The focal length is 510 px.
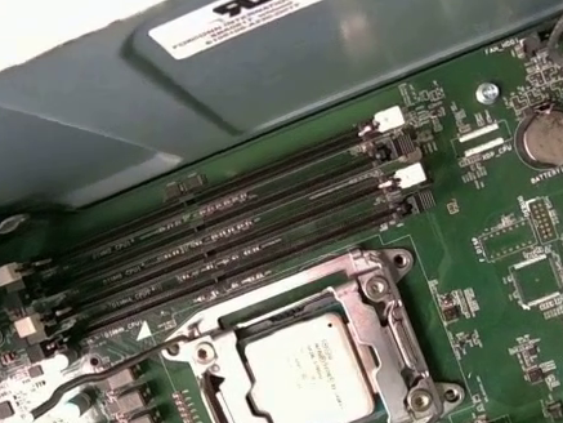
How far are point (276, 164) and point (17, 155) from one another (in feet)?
0.294

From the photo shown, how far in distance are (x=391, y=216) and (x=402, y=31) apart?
0.072 m

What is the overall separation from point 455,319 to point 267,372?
7.4 centimetres

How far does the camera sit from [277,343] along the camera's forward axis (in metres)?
0.188

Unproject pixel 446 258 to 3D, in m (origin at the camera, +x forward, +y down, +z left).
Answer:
(0.190, 0.018, -0.063)

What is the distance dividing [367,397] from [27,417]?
0.137 metres

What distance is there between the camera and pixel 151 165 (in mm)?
193

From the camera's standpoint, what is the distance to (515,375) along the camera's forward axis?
189 millimetres

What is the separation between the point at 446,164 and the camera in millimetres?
189

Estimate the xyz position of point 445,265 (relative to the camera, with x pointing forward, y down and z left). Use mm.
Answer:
(190, 20, -62)

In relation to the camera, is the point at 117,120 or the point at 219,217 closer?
the point at 117,120

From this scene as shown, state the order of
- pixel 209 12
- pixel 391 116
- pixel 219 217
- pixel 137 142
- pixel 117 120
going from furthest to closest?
pixel 219 217 > pixel 391 116 > pixel 137 142 > pixel 117 120 > pixel 209 12

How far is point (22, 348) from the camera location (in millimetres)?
205

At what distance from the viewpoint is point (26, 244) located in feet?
0.666

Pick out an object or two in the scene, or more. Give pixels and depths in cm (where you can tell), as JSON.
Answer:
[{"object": "cpu cover", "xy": [402, 347], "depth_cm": 18.5}, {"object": "thin wire lever", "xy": [111, 368]}]

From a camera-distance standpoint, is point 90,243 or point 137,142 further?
point 90,243

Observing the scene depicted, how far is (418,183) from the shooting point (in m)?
0.187

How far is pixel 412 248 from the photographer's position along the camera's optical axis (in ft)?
0.626
